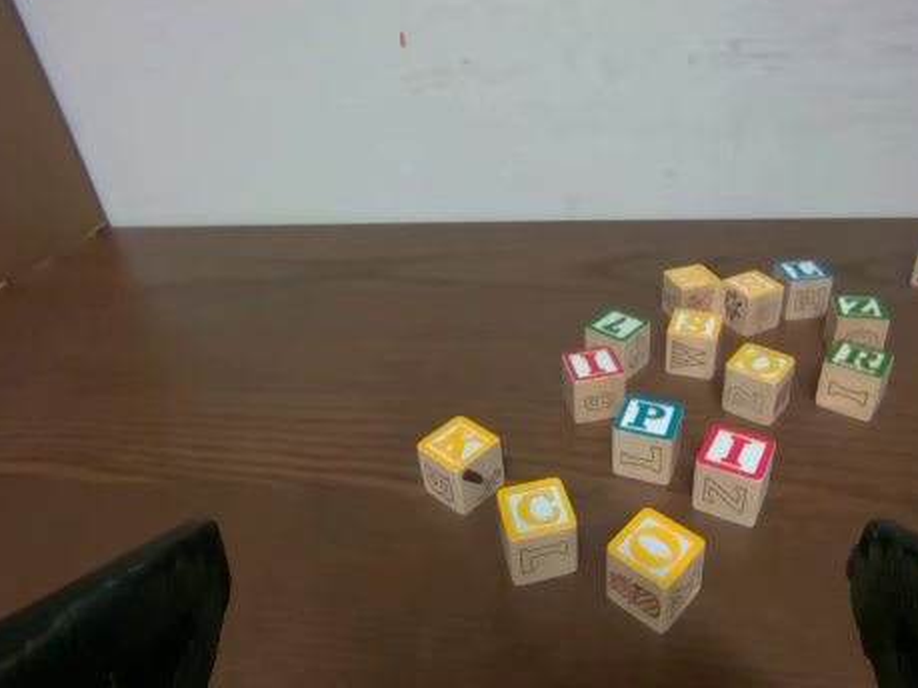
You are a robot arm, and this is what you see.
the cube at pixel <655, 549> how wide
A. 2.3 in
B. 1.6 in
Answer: B. 1.6 in
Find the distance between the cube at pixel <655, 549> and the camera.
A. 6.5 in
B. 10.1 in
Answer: B. 10.1 in
